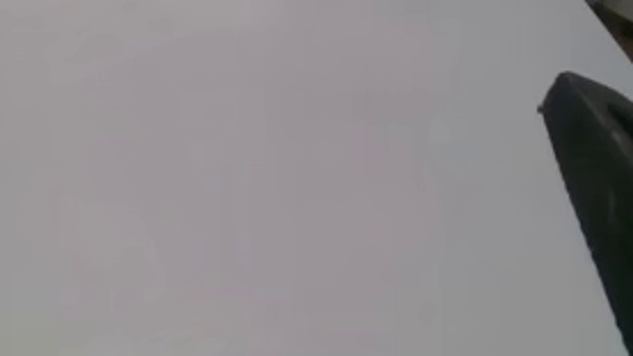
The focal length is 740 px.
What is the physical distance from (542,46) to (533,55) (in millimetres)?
13

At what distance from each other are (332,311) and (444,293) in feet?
0.161

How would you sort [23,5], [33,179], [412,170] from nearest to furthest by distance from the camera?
[33,179]
[412,170]
[23,5]

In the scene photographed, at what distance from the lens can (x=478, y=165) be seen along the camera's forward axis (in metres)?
0.381

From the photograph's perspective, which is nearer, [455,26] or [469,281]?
[469,281]

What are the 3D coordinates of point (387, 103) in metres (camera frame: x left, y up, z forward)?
(-0.036, 0.040, 0.404)

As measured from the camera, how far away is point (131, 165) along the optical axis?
1.116ft

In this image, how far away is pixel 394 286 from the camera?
318 millimetres

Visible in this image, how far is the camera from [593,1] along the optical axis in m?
1.872

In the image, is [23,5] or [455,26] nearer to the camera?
[23,5]

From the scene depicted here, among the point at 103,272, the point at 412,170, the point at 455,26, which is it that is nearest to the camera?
the point at 103,272

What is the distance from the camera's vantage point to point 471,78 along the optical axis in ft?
1.421

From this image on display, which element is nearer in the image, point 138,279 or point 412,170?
point 138,279

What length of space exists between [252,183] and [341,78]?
100 millimetres

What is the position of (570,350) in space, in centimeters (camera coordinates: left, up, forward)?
(-9.7, -6.6, 31.2)

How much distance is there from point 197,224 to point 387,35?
0.192m

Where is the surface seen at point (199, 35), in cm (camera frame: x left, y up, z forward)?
(6.8, 8.3, 42.3)

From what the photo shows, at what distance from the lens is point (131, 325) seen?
0.282m

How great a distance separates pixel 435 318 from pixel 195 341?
96 millimetres

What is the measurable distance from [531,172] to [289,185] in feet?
0.399

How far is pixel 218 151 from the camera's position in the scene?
0.356 m

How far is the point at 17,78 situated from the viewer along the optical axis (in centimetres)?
37.1

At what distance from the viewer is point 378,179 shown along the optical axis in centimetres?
36.2
